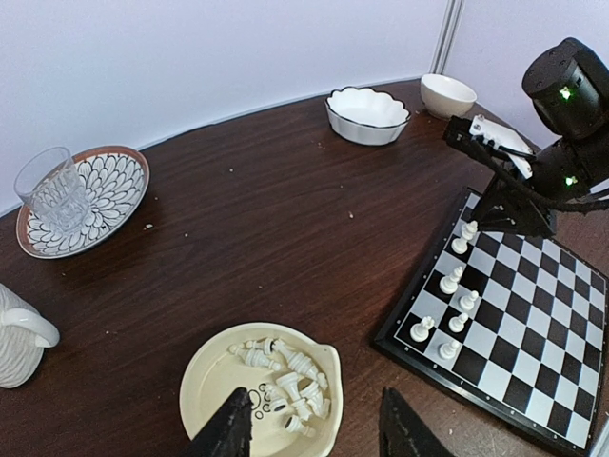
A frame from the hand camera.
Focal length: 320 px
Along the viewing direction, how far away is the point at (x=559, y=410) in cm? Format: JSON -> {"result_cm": 22.7}
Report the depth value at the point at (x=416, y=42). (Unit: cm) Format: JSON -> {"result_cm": 66.0}
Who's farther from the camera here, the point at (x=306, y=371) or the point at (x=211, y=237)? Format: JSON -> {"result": "point at (x=211, y=237)"}
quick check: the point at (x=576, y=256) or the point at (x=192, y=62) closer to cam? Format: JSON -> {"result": "point at (x=576, y=256)"}
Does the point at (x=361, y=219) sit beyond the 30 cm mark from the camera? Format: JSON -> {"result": true}
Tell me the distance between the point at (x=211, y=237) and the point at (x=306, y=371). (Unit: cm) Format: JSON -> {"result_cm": 19.2}
